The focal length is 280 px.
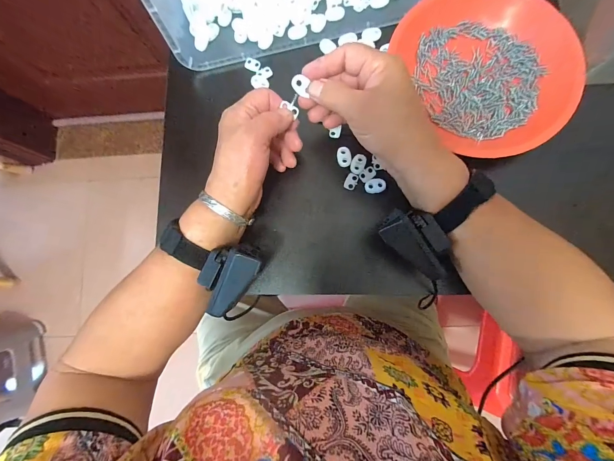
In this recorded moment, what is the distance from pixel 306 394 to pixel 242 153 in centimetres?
20.3

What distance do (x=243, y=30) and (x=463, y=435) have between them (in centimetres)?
44.2

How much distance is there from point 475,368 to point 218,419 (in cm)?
58.7

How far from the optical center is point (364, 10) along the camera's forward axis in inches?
13.10

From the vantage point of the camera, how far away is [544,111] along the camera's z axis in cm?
29.8

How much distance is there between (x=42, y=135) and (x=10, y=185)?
0.245 metres

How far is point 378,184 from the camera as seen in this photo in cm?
31.0

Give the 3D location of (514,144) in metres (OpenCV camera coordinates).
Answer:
(0.210, -0.087, 0.288)

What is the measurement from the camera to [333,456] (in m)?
0.188

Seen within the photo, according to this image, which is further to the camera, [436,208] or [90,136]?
[90,136]

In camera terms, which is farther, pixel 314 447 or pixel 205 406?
pixel 205 406

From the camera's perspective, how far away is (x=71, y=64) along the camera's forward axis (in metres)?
1.092

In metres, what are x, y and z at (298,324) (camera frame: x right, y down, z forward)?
(-0.011, 0.130, 0.392)

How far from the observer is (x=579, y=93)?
0.938ft

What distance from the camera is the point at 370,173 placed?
0.314 meters

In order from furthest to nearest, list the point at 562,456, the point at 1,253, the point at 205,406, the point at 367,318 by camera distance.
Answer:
the point at 1,253 → the point at 367,318 → the point at 205,406 → the point at 562,456

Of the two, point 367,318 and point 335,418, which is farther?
point 367,318

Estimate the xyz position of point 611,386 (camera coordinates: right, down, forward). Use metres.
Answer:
(0.195, 0.100, 0.182)

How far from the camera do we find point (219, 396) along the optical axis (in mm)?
238

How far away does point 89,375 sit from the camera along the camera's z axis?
0.248 m

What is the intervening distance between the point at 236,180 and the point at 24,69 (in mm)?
1313

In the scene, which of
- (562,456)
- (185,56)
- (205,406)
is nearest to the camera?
(562,456)

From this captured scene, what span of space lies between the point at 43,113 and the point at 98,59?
31.0cm
